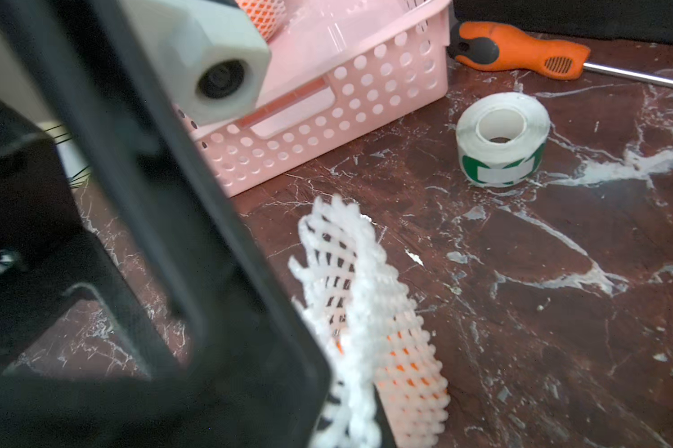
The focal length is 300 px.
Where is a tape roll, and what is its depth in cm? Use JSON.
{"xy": [501, 129], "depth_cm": 20.0}
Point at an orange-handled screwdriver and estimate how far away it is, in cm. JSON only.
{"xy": [486, 45], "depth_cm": 23.1}
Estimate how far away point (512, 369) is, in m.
0.162
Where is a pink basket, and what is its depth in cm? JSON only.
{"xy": [357, 65], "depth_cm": 20.2}
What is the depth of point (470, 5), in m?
0.259
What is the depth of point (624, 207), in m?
0.175
